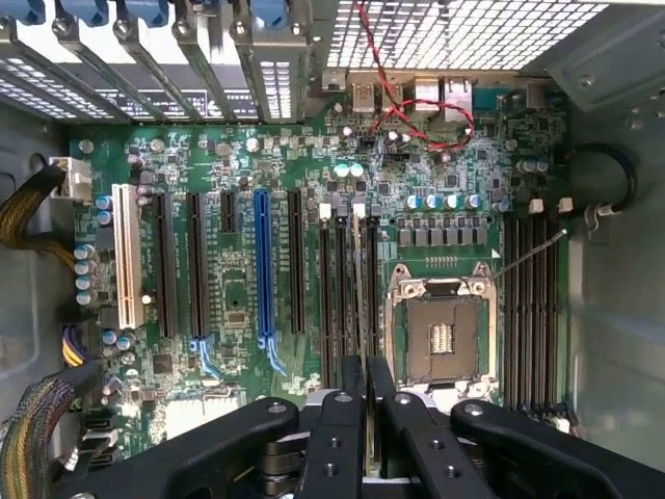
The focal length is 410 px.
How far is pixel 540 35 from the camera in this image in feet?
0.612

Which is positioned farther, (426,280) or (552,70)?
(426,280)

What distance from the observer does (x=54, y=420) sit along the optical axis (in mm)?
183

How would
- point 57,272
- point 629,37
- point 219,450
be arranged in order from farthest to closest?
point 57,272, point 629,37, point 219,450

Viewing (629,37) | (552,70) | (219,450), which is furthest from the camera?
(552,70)

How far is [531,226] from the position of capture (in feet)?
0.909

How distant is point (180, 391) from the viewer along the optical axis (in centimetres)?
26.5

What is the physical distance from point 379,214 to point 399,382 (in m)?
0.113

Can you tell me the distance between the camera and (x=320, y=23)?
171 mm

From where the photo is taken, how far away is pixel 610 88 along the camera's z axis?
0.661 feet

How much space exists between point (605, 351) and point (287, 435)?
0.241m

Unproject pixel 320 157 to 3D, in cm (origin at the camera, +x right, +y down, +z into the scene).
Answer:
(-0.7, -6.3, 26.5)

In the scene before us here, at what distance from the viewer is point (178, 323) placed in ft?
0.860

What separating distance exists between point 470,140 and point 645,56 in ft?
0.359

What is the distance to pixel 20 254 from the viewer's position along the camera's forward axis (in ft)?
0.709

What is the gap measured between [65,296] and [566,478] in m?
0.272

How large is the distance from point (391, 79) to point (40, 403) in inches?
9.68

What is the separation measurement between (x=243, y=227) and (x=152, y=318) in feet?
0.271

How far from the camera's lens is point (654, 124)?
0.212 m

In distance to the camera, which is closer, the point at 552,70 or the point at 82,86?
the point at 82,86

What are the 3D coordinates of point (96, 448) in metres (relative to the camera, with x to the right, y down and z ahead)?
(-0.143, 0.118, 0.245)

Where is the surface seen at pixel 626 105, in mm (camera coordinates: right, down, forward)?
(155, -79, 213)

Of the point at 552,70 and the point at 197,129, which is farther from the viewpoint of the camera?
the point at 197,129
